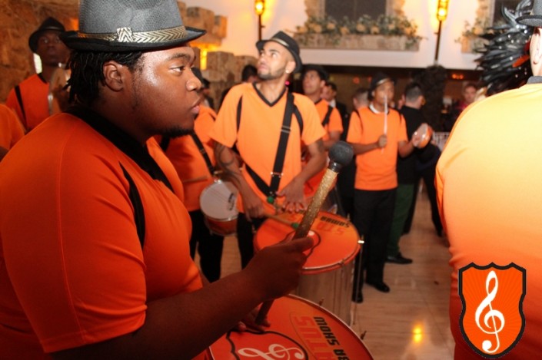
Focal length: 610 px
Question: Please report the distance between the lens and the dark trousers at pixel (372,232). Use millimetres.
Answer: around 4235 millimetres

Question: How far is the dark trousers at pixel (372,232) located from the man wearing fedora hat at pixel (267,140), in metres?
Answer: around 1.304 metres

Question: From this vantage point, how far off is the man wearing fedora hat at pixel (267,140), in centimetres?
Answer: around 331.8 centimetres

